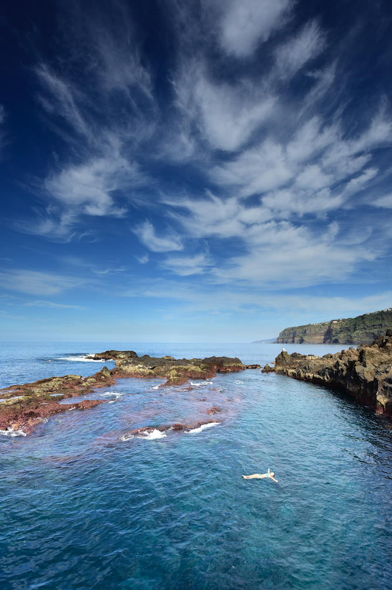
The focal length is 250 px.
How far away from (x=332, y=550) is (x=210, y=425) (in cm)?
1809

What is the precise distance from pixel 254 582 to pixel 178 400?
3015 centimetres

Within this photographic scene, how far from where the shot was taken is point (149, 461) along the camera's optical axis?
20411mm

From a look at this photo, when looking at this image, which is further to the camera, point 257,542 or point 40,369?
point 40,369

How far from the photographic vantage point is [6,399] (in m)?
36.3

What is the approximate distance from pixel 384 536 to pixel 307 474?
5908 mm

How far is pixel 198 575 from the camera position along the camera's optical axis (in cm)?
1057

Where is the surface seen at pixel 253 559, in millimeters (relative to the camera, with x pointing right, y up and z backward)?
(2598, -12069, -11323)

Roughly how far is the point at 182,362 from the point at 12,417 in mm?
49268

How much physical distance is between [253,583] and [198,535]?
10.9ft

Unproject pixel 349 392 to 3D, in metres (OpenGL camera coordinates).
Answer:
(29.17, -18.96, -47.24)

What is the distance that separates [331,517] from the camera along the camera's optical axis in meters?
14.0

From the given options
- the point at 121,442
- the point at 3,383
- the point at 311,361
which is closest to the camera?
the point at 121,442

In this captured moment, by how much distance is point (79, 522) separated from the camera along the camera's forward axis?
44.5 feet

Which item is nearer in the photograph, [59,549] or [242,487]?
[59,549]

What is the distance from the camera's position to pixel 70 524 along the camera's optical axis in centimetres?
1340

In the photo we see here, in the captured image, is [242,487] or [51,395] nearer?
[242,487]

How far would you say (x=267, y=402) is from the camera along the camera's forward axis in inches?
1619

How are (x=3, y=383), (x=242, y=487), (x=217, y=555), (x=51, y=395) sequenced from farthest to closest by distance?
(x=3, y=383) → (x=51, y=395) → (x=242, y=487) → (x=217, y=555)

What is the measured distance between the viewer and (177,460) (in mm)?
20569

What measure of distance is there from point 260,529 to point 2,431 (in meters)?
27.3

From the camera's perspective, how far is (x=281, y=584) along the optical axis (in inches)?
402

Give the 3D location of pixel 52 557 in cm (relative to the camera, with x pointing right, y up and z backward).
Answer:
(-644, -1188, -1131)
